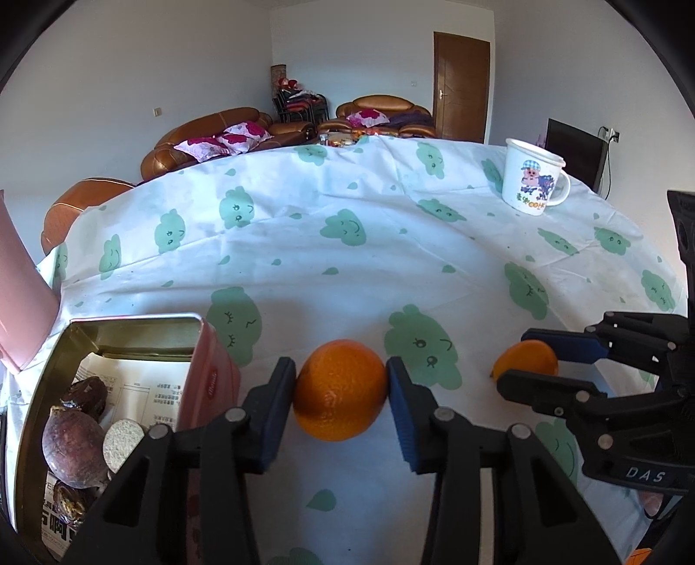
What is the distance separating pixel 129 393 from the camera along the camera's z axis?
0.134 metres

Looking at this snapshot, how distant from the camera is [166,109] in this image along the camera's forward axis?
1767 mm

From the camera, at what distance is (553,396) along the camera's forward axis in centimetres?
8.4

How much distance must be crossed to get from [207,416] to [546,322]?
0.754 feet

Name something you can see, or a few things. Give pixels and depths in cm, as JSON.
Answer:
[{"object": "open tin", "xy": [130, 343], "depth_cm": 14.4}, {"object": "wooden door", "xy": [461, 86], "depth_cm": 272.5}]

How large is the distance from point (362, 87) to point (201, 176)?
421.1cm

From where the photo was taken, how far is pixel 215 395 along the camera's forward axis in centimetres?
11.0

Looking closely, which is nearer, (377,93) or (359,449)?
(359,449)

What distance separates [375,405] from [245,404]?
0.051m

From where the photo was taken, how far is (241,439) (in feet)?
0.223

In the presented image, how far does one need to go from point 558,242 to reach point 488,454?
1.072 ft

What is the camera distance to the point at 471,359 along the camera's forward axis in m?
0.151

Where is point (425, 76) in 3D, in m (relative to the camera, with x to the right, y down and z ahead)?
(1.265, -3.288, 2.773)

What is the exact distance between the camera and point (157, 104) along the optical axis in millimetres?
1629

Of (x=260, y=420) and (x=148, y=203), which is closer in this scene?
(x=260, y=420)

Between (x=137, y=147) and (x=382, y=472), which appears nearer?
(x=382, y=472)

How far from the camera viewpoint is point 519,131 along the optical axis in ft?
7.261

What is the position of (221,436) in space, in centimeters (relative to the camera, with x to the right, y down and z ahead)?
(-3.5, 4.1, 6.5)
